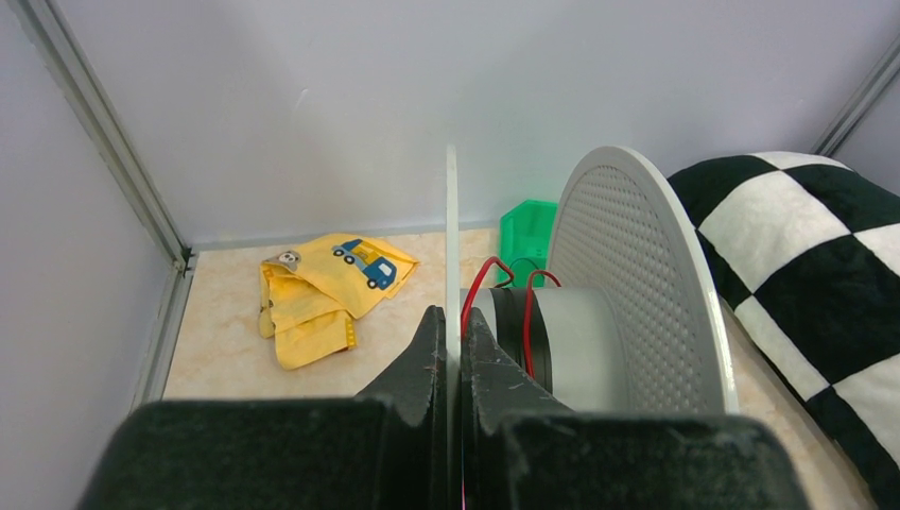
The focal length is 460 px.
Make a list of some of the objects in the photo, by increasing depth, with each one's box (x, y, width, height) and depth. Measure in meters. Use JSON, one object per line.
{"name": "white round speaker", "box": [474, 147, 264, 266], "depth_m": 0.151}
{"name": "black and white checkered pillow", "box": [670, 152, 230, 356], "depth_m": 0.610}
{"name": "yellow cloth", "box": [259, 234, 159, 136], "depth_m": 0.678}
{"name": "green plastic container", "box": [498, 200, 59, 88], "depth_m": 0.811}

